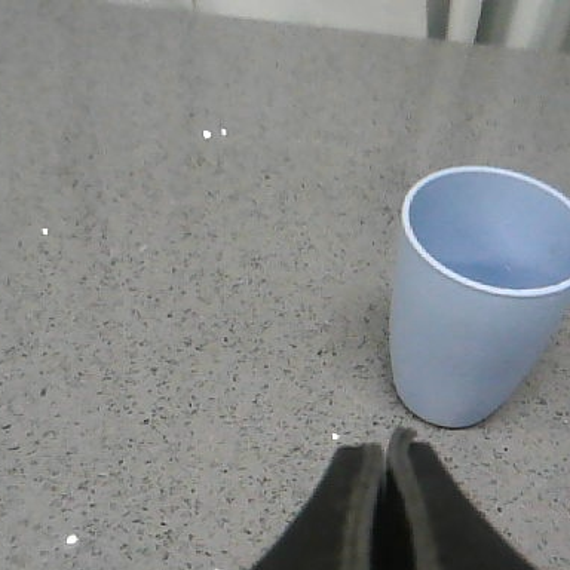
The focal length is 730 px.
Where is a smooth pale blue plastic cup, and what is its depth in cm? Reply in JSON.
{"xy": [489, 296], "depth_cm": 25.9}
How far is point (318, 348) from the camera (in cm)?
36.7
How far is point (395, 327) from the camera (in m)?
0.32
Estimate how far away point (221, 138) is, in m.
0.48
